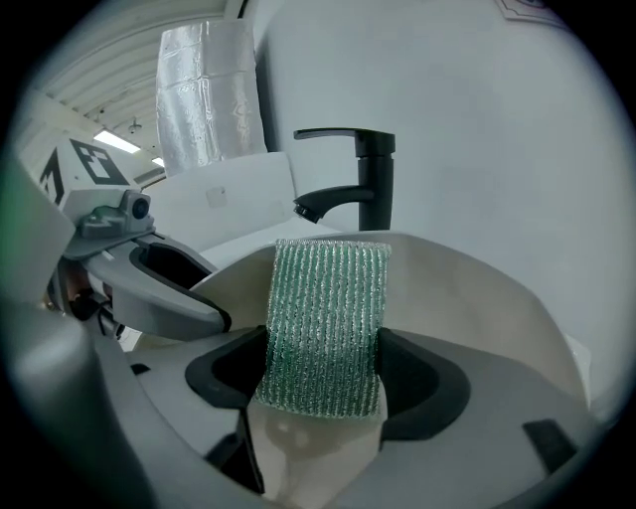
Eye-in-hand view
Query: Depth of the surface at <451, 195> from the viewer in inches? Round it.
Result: 6 in
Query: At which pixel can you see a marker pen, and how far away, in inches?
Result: I don't see the marker pen anywhere in the frame.
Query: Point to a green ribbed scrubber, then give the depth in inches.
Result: <324, 328>, 3 in
